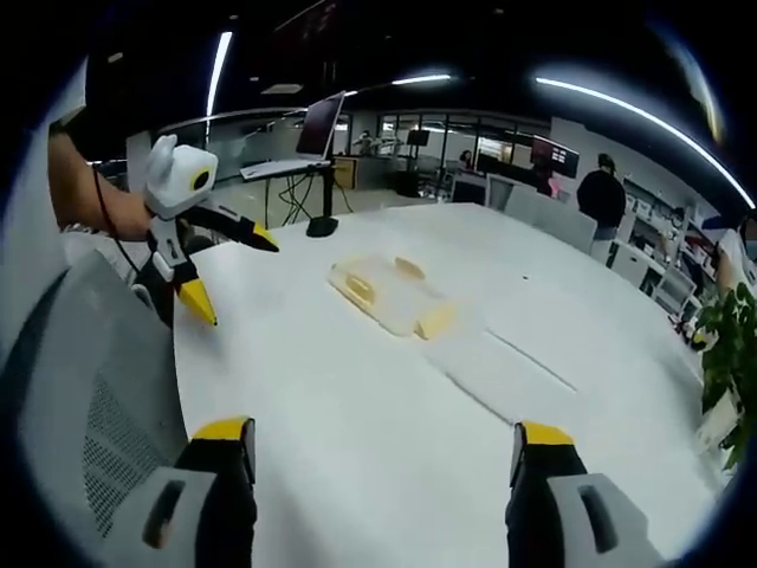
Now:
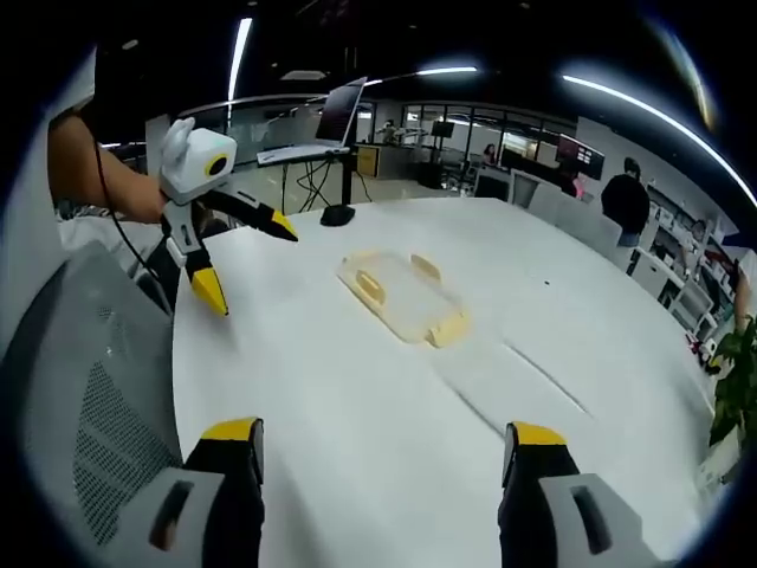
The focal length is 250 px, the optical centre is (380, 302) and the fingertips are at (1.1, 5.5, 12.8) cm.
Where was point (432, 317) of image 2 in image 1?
[420, 313]
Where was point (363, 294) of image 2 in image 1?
[354, 295]
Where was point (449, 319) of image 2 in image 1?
[435, 314]
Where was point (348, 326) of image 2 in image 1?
[341, 325]
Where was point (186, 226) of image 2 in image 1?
[172, 240]
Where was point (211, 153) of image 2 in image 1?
[194, 168]
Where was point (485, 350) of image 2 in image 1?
[471, 340]
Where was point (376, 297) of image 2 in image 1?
[367, 298]
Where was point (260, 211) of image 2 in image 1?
[242, 224]
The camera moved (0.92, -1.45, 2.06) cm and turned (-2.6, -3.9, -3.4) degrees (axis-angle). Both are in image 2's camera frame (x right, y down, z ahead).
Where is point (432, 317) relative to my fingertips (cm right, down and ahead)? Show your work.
Match in image 1: (420, 313)
Lens distortion: small
Corrected for the turn = (420, 313) rotated by (2.6, 3.9, 3.4) degrees = (437, 305)
Shift in y = 305 - 317 = -12 px
Pixels from centre = 305 - 302 = 3 px
Depth = (focal length × move down - pixels from centre × move ahead) / shift = (250 × (-1.45) - 3 × 2.06) / (-12) = (-362.5 - 6.18) / (-12) = -368.68 / (-12) = 30.7 cm
Right of the camera = (x - centre x) × depth / focal length = (432 - 380) × 30.7 / 250 = 6.4 cm
Down from the camera = (y - centre y) × depth / focal length = (317 - 302) × 30.7 / 250 = 1.8 cm
Offset = (right, down, depth) - fingertips = (6.4, 1.8, 30.7) - (1.1, 5.5, 12.8) = (5.3, -3.7, 17.9) cm
Between the fingers? no
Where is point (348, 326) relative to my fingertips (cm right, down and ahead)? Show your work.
Match in image 1: (341, 325)
Lens distortion: small
Corrected for the turn = (341, 325) rotated by (2.6, 3.9, 3.4) degrees = (357, 312)
Shift in y = 312 - 326 = -14 px
Pixels from centre = 312 - 302 = 10 px
Depth = (focal length × move down - pixels from centre × move ahead) / shift = (250 × (-1.45) - 10 × 2.06) / (-14) = (-362.5 - 20.6) / (-14) = -383.1 / (-14) = 27.4 cm
Right of the camera = (x - centre x) × depth / focal length = (348 - 380) × 27.4 / 250 = -3.5 cm
Down from the camera = (y - centre y) × depth / focal length = (326 - 302) × 27.4 / 250 = 2.6 cm
Offset = (right, down, depth) - fingertips = (-3.5, 2.6, 27.4) - (1.1, 5.5, 12.8) = (-4.6, -2.9, 14.6) cm
Between the fingers? no
